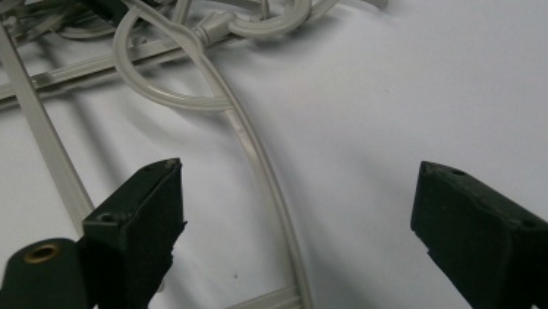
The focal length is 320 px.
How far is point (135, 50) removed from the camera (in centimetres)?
21.8

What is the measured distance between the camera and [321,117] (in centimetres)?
18.8

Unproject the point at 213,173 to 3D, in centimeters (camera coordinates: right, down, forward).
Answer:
(-3.4, 1.1, 17.8)

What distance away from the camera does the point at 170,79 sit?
0.221 metres

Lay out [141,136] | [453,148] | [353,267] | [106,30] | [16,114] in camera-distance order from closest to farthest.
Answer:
[353,267]
[453,148]
[141,136]
[16,114]
[106,30]

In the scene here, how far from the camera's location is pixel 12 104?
223 millimetres

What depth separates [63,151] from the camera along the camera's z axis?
0.192 meters

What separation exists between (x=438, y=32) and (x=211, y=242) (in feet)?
0.636

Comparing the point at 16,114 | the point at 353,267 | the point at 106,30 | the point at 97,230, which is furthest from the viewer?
the point at 106,30

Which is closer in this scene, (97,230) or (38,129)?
(97,230)

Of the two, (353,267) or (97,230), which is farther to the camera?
(353,267)

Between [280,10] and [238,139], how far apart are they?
4.71 inches

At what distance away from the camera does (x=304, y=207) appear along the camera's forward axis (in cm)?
16.1

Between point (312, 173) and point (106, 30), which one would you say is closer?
point (312, 173)

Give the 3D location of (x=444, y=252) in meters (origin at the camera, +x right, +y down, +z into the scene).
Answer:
(0.044, 0.025, 0.083)

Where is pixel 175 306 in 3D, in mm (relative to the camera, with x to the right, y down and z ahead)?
(-45, 70, 145)

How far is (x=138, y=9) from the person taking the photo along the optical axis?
22.2 cm

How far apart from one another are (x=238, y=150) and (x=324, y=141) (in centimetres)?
4.9

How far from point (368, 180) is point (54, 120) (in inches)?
8.27

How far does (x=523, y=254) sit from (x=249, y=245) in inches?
4.42

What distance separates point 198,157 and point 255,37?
0.093m

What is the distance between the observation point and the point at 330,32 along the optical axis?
0.224 m

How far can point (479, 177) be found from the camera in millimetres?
156
